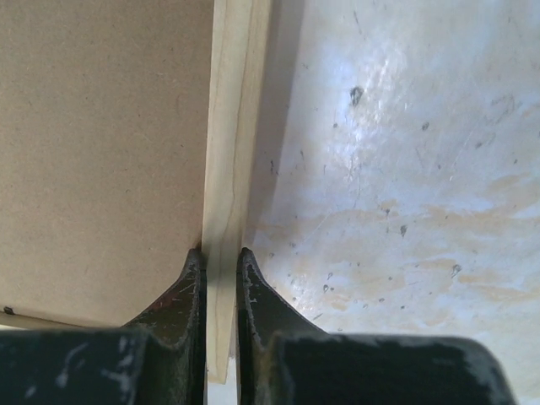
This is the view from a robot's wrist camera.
Between the light-wood rail at (231,126) and the surface at (327,311), the distance is 9.8 centimetres.
The camera sees the light-wood rail at (231,126) at a depth of 12.0 centimetres.
Depth comparison of the surface at (194,85) and the surface at (327,311): the farther is the surface at (327,311).
From the viewpoint of this photo, the surface at (522,364) is 17.8 centimetres away.
